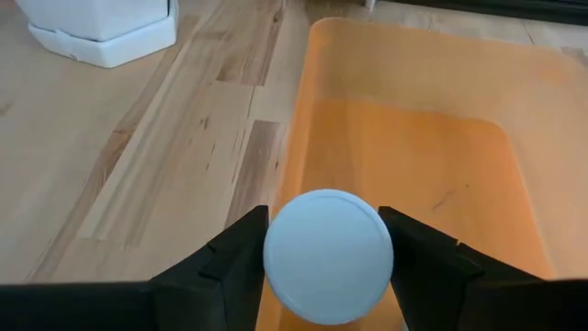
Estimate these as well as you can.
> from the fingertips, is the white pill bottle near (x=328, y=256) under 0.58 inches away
no
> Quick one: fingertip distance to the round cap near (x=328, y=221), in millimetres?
26
